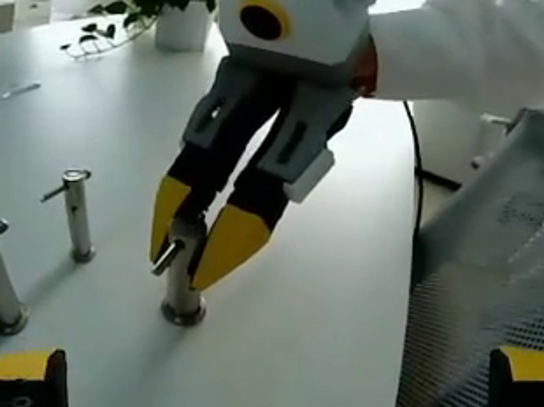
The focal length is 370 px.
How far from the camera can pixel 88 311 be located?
7.64 inches

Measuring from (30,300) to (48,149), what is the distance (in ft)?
0.677

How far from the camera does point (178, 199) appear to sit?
0.192m

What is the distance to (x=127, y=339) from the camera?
18.6 centimetres

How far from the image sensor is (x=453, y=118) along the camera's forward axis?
7.102ft

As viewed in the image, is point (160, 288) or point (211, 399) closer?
point (211, 399)

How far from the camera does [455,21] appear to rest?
0.212 m

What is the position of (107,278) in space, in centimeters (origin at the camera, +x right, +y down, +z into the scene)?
(-10.6, 4.9, 22.0)

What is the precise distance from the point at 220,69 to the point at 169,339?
163 millimetres

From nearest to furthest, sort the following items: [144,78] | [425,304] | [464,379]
[464,379], [425,304], [144,78]

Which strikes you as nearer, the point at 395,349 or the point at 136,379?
the point at 136,379

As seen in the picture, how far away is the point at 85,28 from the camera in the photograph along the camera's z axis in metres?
0.638

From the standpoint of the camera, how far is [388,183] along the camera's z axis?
1.367 feet

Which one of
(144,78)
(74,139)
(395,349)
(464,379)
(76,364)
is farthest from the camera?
(144,78)

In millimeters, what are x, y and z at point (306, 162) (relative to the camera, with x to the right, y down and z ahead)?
(17, -21, 184)

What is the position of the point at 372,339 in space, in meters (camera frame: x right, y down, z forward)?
(0.064, 0.087, 0.220)

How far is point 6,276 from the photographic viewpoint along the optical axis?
0.508ft

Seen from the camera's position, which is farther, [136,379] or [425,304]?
[425,304]

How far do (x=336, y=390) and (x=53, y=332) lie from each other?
16.2 centimetres

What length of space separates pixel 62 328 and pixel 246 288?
0.396 ft

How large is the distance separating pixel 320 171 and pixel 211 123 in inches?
2.62

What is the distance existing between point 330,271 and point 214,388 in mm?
130

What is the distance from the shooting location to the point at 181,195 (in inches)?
7.55
